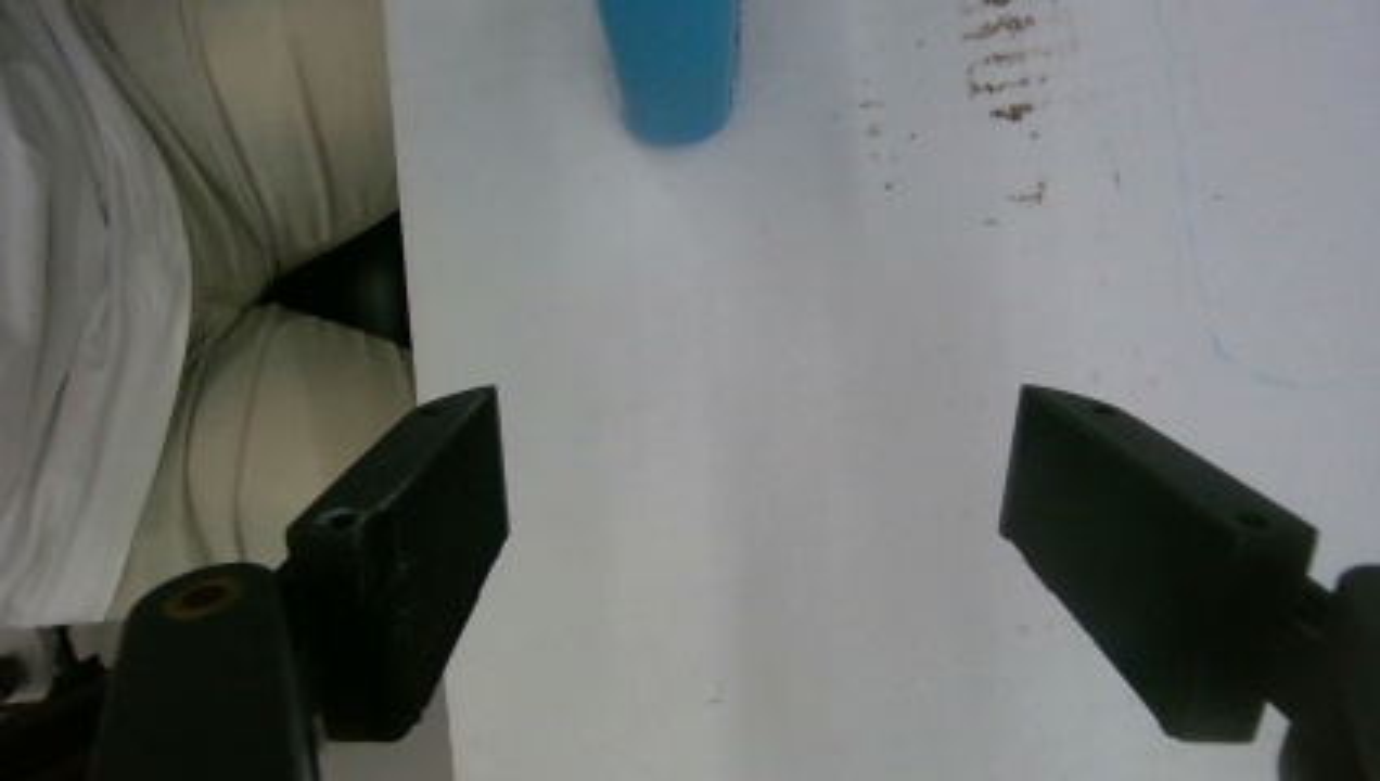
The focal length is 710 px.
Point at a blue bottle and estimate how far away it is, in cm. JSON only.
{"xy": [672, 37], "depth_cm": 19.0}
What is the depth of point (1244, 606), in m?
0.066
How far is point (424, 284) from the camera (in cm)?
26.6
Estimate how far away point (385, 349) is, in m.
0.437
